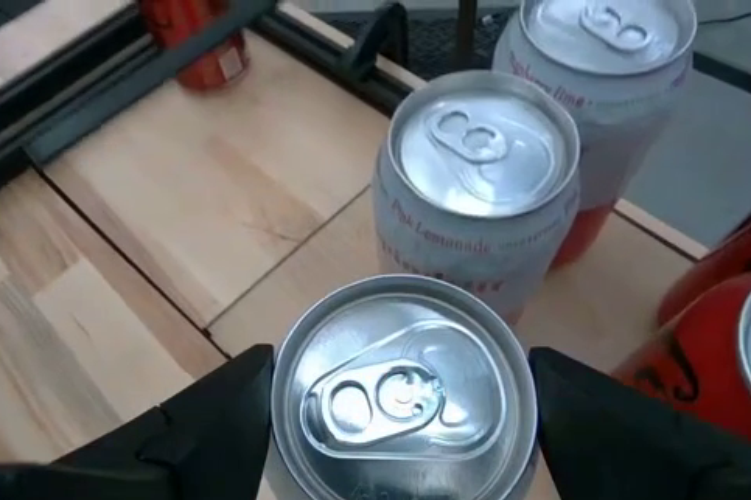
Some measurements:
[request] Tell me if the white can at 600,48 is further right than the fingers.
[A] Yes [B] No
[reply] A
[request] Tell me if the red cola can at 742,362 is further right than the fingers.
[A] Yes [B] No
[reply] A
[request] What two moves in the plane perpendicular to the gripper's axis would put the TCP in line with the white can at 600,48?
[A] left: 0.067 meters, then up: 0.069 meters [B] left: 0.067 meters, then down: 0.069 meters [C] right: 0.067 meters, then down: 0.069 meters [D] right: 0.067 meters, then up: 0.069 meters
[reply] D
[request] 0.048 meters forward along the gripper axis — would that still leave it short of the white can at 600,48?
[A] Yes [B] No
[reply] A
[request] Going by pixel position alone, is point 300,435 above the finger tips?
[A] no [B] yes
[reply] A
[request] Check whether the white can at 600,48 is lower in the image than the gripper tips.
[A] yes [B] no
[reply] B
